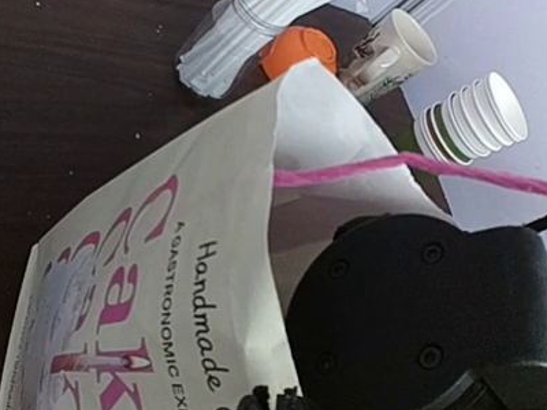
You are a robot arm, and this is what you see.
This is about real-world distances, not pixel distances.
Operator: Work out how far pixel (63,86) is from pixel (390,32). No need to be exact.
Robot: 40 centimetres
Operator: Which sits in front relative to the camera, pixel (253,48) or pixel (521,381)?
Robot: pixel (521,381)
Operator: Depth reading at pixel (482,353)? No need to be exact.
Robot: 9 centimetres
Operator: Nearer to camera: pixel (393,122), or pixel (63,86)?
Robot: pixel (63,86)
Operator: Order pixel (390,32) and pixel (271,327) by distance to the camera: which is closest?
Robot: pixel (271,327)
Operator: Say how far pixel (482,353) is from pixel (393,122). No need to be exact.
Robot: 66 centimetres
